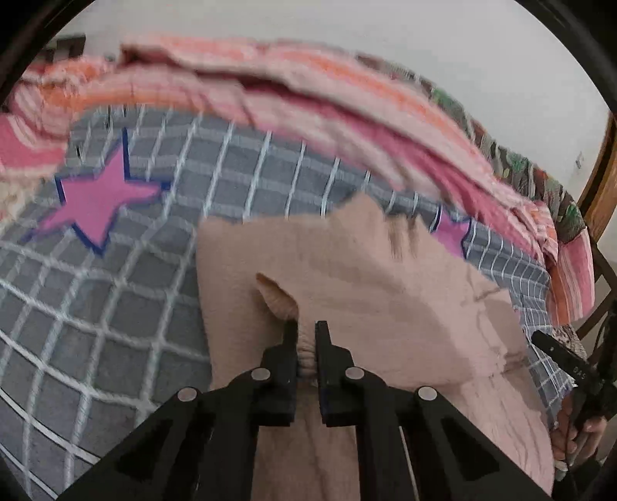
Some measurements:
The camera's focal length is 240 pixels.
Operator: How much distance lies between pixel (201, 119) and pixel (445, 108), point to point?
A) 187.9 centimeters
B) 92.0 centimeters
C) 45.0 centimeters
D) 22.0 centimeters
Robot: C) 45.0 centimeters
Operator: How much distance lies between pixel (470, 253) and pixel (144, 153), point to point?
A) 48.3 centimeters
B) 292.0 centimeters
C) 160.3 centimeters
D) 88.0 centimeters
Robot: A) 48.3 centimeters
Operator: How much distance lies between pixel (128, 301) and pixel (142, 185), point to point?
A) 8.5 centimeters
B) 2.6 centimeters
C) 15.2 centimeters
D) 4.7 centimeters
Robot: C) 15.2 centimeters
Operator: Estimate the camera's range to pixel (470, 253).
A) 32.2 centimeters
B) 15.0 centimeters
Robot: A) 32.2 centimeters
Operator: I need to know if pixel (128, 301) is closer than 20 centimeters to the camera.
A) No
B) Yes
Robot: B) Yes
